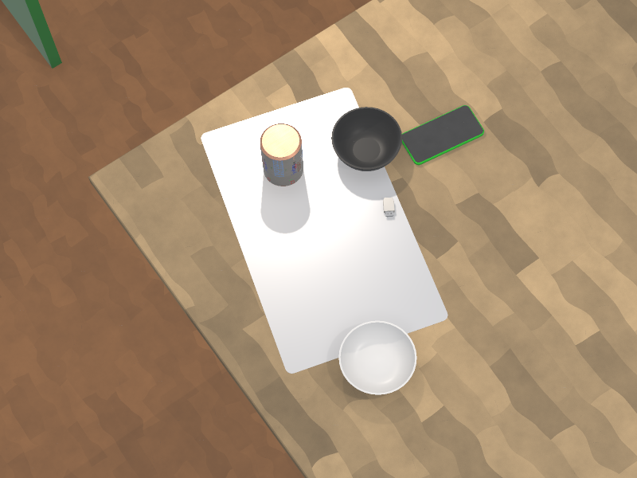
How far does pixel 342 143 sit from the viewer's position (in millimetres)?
2357

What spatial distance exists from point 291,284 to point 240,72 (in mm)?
1343

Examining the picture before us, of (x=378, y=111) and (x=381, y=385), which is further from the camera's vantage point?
(x=378, y=111)

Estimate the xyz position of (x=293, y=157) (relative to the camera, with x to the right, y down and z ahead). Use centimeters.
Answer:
(-4.4, -14.3, 224.8)

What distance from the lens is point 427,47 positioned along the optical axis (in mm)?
2455

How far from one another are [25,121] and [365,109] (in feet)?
4.58

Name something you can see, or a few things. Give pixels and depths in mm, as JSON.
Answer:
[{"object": "bowl", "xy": [366, 139], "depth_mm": 2372}]

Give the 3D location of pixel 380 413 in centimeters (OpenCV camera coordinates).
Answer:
(10.4, 29.5, 216.1)

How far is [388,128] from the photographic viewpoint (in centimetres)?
235.5

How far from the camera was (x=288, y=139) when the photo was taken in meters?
2.25

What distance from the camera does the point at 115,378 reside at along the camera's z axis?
10.282ft

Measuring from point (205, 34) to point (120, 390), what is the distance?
1.03 metres

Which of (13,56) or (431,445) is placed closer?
(431,445)

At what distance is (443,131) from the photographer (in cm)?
237.0

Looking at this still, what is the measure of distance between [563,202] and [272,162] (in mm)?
531

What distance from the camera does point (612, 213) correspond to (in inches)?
90.70

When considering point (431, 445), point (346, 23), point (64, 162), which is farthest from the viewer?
point (64, 162)

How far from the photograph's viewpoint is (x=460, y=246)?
2284mm
